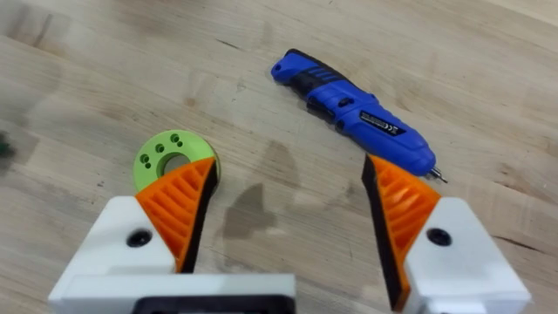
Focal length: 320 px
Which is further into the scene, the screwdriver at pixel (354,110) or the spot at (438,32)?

The spot at (438,32).

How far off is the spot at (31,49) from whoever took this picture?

Approximately 34.9 centimetres.

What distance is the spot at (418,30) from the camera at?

Approximately 35.9 centimetres.

